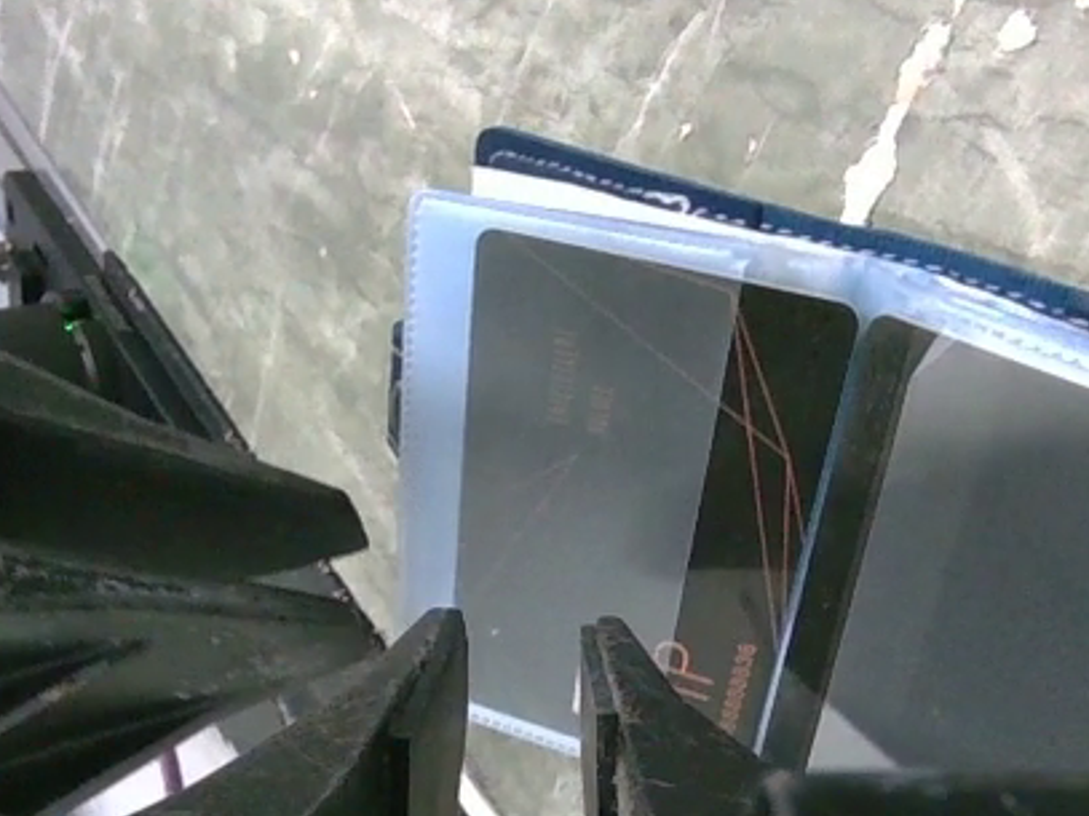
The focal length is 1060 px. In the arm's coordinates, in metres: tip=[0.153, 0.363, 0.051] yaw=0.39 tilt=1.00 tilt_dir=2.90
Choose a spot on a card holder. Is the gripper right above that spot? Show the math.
Card holder: pixel (1082, 539)
Spot straight below the gripper: (645, 585)
Offset right in the picture ≈ 0.059 m
Offset up in the picture ≈ 0.025 m
Picture right, in the arm's axes = (cos(yaw), sin(yaw)) = (cos(0.39), sin(0.39)) = (0.925, 0.380)
Picture up, in the arm's axes = (-sin(yaw), cos(yaw)) = (-0.380, 0.925)
Move = offset right * picture right + offset up * picture up = 0.059 * (0.925, 0.380) + 0.025 * (-0.380, 0.925) = (0.045, 0.046) m
New position = tip + move = (0.153, 0.363) + (0.045, 0.046) = (0.198, 0.409) m
Length of the move = sqrt(0.045^2 + 0.046^2) = 0.064 m
Lined up (within 0.02 m)? 0.064 >= 0.02, so no
